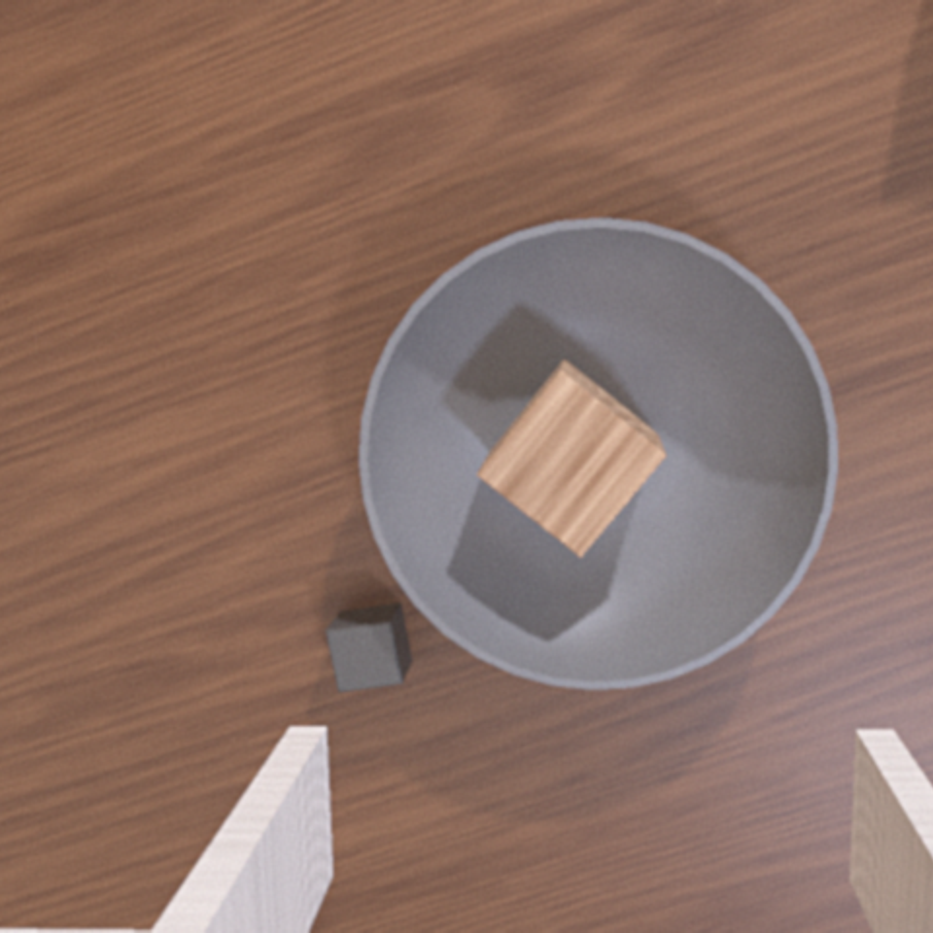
Is the tool tip closer to the bowl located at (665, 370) or the block located at (572, 457)? -> The block.
Where is pixel (438, 331) relative to my fingertips, in my own frame? A rough figure will do. -> Left: 6 centimeters; up: 6 centimeters; forward: 25 centimeters.
How far ahead of the fingertips is the cube located at (370, 648), measured along the gripper's pointing direction? A rough figure will do. -> 25 centimeters.
Lateral offset, tool tip to the cube located at (370, 648)? A rough figure will do. -> Left: 8 centimeters.
How far is pixel (451, 508) from my fingertips? A rough figure will do. -> 27 centimeters.
